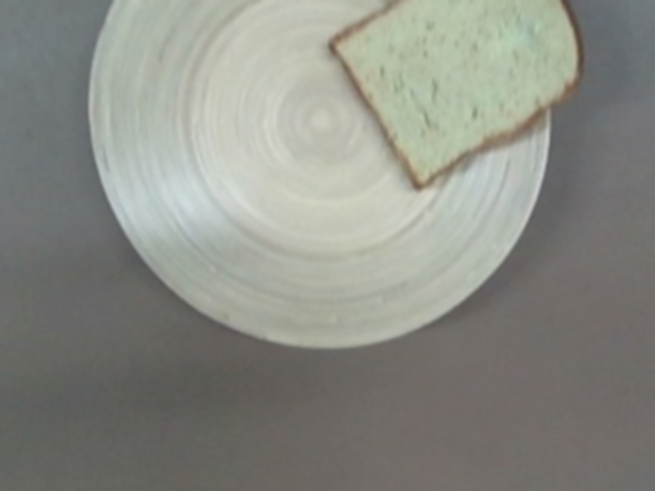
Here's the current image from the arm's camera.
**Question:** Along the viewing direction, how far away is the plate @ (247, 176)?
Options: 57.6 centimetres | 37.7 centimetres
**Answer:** 57.6 centimetres

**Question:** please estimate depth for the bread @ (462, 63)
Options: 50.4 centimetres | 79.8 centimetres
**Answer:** 50.4 centimetres

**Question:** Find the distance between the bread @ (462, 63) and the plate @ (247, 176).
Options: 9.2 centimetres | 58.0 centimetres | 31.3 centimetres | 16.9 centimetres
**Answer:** 16.9 centimetres

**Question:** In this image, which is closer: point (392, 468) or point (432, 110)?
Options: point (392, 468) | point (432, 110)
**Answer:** point (432, 110)

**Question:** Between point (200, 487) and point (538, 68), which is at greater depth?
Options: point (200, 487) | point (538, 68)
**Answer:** point (200, 487)

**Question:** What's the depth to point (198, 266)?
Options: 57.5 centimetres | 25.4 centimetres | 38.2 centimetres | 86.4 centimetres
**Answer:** 57.5 centimetres

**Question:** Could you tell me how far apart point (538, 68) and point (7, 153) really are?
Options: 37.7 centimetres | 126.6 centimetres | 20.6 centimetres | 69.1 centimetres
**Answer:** 37.7 centimetres

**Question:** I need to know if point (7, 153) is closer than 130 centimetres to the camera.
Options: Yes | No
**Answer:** Yes

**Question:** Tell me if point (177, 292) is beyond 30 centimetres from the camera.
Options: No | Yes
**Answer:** Yes

